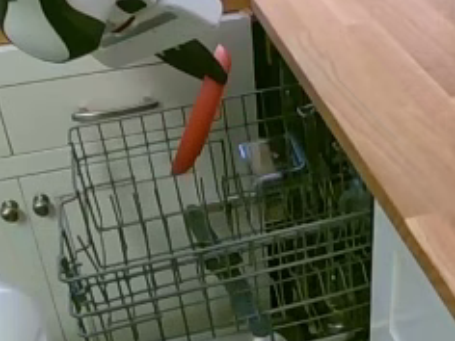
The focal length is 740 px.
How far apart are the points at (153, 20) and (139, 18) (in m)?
0.025
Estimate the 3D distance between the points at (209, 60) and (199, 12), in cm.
12.9
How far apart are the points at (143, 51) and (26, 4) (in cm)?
27.3
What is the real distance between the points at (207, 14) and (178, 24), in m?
0.039
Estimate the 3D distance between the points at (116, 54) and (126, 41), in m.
0.039
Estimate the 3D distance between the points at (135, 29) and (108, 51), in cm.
6.8
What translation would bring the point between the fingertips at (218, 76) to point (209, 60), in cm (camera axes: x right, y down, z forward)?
-0.8, -1.7, -2.9
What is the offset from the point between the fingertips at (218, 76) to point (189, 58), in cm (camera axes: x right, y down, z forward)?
-2.8, -1.7, -5.2
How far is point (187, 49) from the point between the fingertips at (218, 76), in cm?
7.8
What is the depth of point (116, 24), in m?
0.832
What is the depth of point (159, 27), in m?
0.868
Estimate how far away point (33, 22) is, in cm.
66.4
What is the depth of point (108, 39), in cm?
90.9
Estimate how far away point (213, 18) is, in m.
0.848
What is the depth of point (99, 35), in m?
0.707
